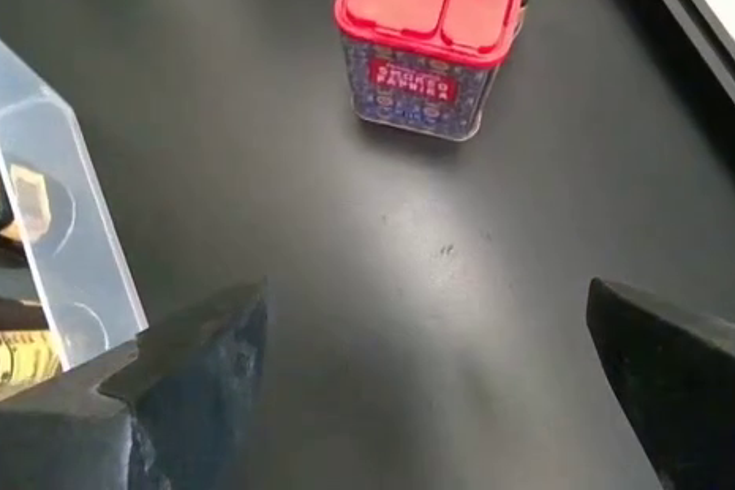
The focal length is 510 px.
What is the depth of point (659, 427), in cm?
8.4
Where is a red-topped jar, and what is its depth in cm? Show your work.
Position in the image: (429, 0)
Endpoints: (336, 13), (507, 53)
Size in the image = sqrt((507 - 336)**2 + (53 - 13)**2) = 176 px
Physical size ~ 6.4 cm
Distance from the camera = focal length * physical size / size in the image = 510 * 6.4 / 176 = 18.5 cm
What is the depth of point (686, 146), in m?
0.26
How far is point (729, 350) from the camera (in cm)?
7.1
